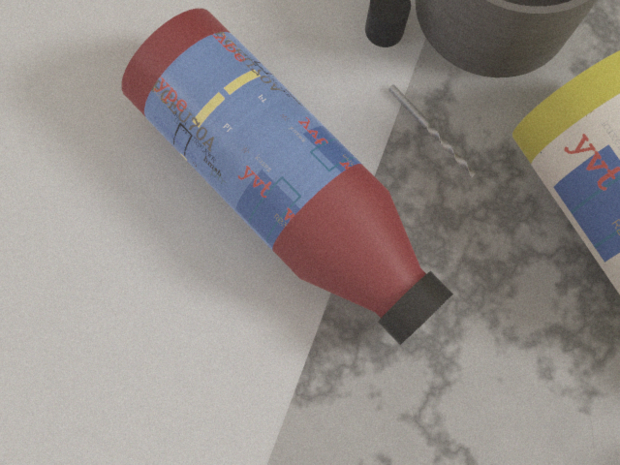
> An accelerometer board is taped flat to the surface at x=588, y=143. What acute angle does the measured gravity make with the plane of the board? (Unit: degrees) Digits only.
47
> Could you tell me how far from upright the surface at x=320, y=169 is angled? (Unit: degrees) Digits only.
77
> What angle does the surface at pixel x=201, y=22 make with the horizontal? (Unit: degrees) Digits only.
35
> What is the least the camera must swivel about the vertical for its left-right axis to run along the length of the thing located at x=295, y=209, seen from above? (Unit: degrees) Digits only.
47
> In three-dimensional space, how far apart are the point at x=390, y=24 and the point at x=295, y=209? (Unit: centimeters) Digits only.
10.7
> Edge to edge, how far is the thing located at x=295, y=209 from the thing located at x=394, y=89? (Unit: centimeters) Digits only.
4.5
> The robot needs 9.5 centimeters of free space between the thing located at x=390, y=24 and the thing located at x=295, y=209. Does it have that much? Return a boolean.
false
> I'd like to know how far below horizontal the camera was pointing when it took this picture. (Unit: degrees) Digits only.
75
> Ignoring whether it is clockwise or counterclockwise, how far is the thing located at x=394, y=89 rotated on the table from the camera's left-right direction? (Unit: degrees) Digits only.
49
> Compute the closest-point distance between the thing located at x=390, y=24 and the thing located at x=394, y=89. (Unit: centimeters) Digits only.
2.0
